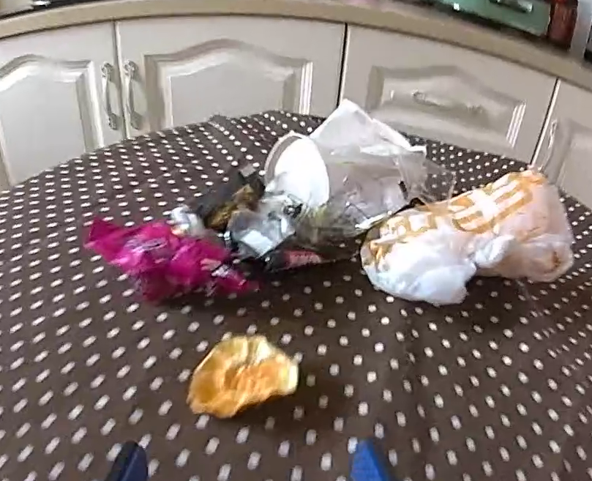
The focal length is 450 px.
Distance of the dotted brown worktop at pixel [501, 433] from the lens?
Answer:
Depth: 16 centimetres.
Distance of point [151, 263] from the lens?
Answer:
Depth: 19 centimetres.
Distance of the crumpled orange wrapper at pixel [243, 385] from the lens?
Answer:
Depth: 16 centimetres.
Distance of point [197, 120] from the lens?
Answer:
Depth: 84 centimetres.
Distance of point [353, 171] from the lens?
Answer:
Depth: 23 centimetres.
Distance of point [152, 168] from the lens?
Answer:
Depth: 32 centimetres.
